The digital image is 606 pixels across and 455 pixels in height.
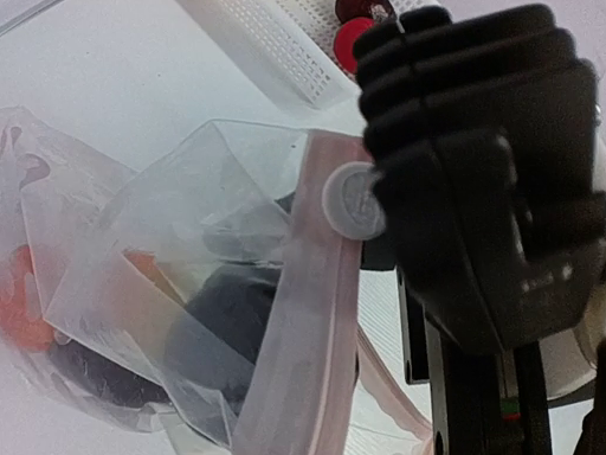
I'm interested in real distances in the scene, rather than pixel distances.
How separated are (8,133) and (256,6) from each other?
0.968ft

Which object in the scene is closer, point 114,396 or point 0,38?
point 114,396

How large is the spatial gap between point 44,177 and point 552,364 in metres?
0.403

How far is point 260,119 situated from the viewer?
447 millimetres

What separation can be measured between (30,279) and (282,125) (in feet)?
1.036

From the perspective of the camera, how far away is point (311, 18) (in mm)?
517

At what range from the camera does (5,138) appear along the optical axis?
1.056 ft

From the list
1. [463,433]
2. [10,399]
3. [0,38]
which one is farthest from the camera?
[0,38]

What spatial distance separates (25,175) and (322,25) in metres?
0.428

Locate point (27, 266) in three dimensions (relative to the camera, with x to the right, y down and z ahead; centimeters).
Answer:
(-24.3, 3.7, 29.8)

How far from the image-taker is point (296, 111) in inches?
18.47

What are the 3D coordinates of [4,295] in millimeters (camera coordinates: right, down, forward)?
(-263, 64, 285)

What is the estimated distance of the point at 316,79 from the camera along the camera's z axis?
1.364 ft

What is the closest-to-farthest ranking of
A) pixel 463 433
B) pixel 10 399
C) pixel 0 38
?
pixel 463 433
pixel 10 399
pixel 0 38

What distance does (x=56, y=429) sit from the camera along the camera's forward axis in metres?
0.285

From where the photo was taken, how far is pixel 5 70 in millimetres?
335

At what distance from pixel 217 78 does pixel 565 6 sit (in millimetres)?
505

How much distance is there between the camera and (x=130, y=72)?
0.396 metres

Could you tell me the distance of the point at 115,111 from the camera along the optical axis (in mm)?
379

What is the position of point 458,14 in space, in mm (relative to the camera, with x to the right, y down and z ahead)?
(254, -337, 552)

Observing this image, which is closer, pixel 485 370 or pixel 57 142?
pixel 485 370

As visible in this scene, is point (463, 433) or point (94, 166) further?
point (94, 166)

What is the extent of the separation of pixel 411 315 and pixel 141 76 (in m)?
0.389
